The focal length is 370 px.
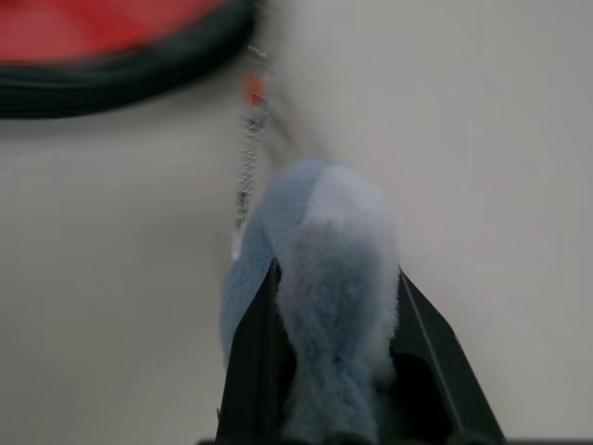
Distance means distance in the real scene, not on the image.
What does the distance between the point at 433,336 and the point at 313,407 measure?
2.3cm

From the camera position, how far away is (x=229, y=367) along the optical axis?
0.059 metres

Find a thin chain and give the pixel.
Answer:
(248,139)

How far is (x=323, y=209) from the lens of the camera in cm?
7.3

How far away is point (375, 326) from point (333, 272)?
12 mm

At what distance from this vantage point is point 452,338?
63mm

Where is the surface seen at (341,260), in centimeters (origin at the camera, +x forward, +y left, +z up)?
(6.5, -0.9, -0.7)

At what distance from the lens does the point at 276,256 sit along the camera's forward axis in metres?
0.072

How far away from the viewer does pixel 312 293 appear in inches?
2.51

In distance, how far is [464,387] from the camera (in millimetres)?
57

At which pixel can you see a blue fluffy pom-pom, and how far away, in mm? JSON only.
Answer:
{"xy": [320, 251], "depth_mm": 66}

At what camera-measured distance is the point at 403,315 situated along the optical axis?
64 mm

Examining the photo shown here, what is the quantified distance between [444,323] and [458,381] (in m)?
0.010

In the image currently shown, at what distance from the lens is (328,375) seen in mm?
59

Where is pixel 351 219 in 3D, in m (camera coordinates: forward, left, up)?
(0.071, -0.012, 0.001)
